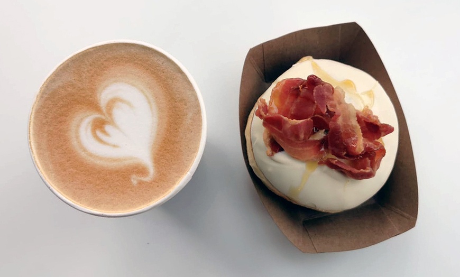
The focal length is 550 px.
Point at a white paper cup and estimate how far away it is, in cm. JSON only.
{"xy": [181, 181], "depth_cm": 28.0}
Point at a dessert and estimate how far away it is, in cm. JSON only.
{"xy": [323, 136], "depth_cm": 28.5}
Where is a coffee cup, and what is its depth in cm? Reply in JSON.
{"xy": [117, 129], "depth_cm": 28.8}
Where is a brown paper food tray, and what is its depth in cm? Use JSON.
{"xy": [401, 178], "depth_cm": 32.8}
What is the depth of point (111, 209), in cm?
28.1
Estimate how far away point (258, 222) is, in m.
0.347
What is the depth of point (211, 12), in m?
0.364
